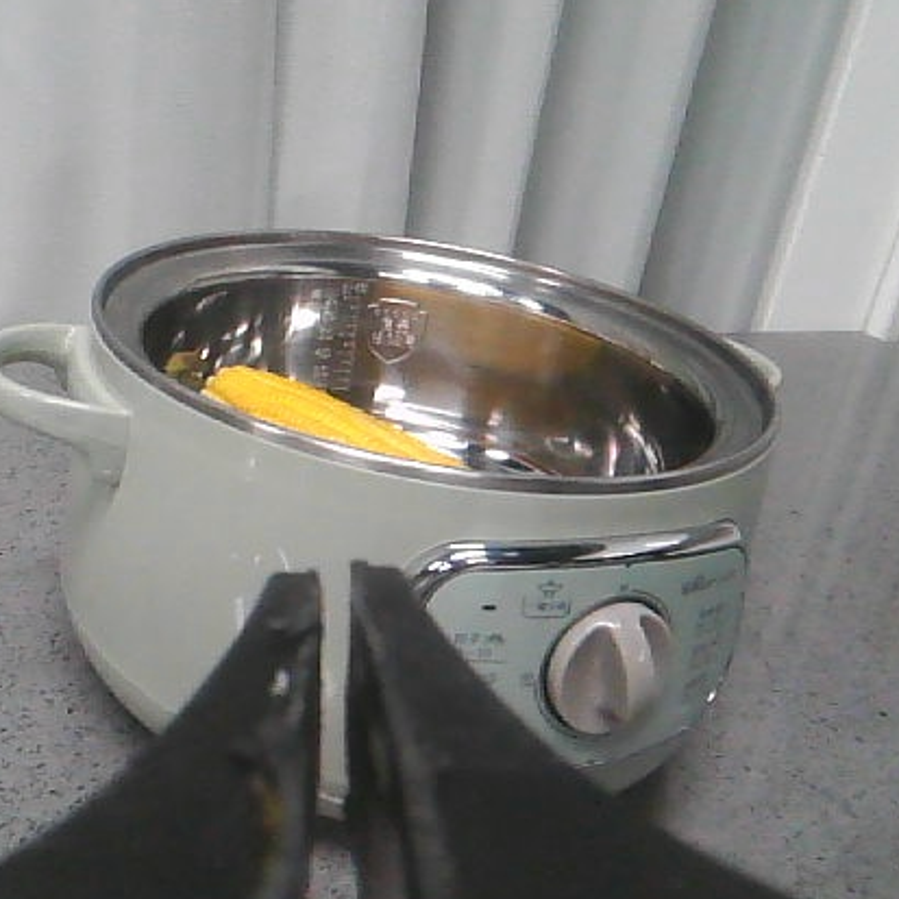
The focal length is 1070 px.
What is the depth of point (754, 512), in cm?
33.4
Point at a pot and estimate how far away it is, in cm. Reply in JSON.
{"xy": [577, 556], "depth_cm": 29.0}
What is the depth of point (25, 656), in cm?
40.3
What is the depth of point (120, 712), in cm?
38.3
